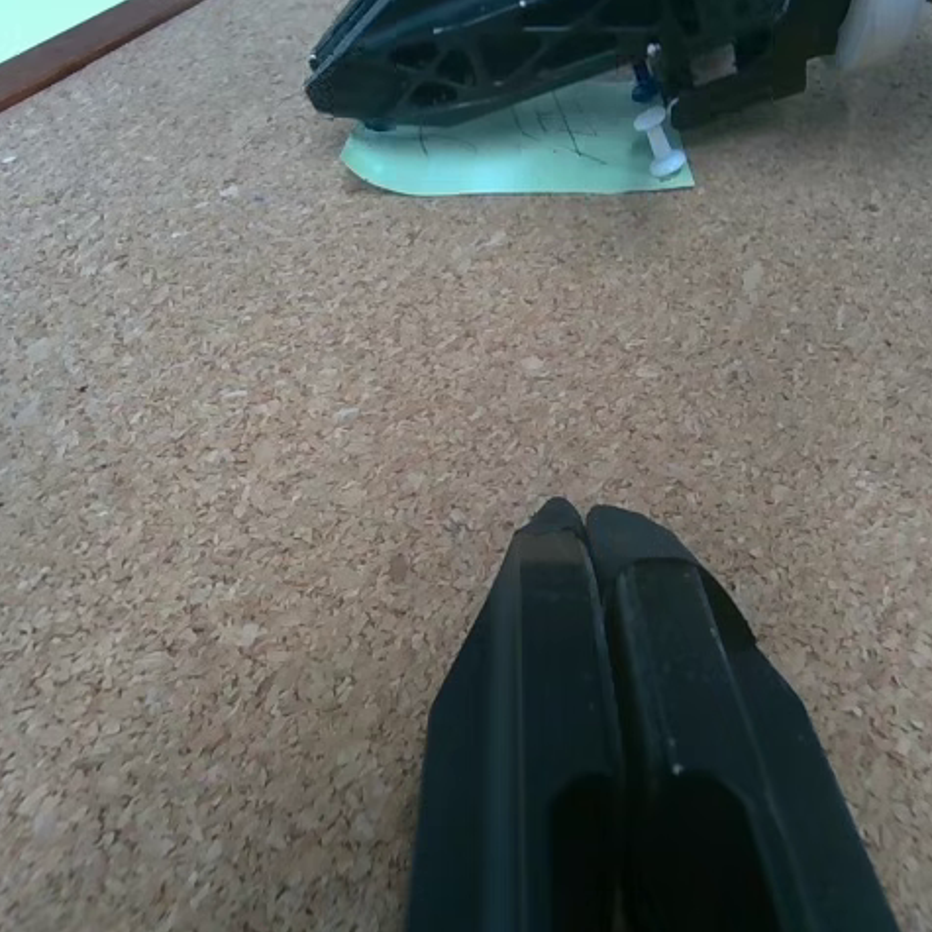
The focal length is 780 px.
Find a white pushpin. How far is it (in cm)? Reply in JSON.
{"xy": [668, 159], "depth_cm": 16.1}
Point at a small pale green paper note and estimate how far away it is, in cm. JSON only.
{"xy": [568, 140], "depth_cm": 17.0}
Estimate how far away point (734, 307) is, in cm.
13.5
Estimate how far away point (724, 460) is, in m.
0.114
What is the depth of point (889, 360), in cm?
12.6
